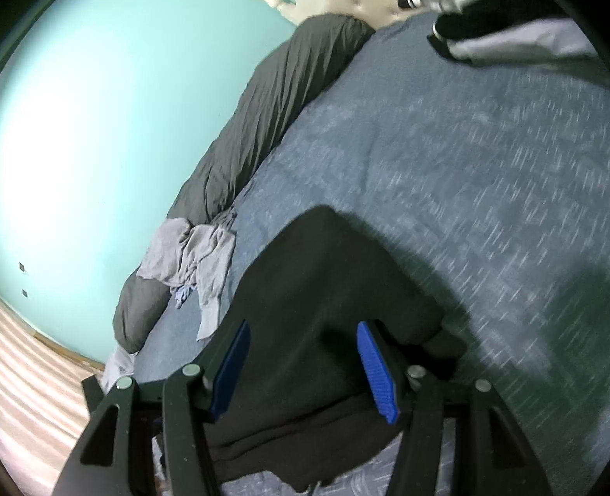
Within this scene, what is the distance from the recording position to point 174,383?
6.3 cm

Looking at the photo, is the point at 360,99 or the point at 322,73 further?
the point at 322,73

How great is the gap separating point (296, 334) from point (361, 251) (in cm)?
6.7

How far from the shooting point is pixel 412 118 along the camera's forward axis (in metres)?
0.246

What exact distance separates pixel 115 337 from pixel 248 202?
110.0 cm

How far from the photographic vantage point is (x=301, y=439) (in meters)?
0.117

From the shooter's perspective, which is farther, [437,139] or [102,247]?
[102,247]

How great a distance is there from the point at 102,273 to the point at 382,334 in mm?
1572

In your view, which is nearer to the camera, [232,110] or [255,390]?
[255,390]

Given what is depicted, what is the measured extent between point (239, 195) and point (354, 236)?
25.54 inches

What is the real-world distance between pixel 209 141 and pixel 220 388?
1090 millimetres

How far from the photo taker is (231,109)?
2.939ft

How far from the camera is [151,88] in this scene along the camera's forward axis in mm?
734

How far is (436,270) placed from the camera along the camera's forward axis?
149 mm

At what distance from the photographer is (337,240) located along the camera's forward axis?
0.165m

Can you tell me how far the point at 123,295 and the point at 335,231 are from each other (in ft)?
4.138

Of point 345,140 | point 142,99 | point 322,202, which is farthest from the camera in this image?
point 142,99

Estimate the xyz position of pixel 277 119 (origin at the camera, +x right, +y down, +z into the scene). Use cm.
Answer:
(-8.2, -39.5, 65.8)

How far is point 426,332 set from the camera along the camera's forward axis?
0.095 meters

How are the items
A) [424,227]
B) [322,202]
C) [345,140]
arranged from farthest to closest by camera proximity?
[345,140], [322,202], [424,227]

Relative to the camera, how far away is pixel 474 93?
17.3cm

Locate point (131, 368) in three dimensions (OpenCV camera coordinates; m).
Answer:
(-1.032, 0.691, 1.001)

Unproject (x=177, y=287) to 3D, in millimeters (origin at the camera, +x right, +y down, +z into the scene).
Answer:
(-446, 132, 749)
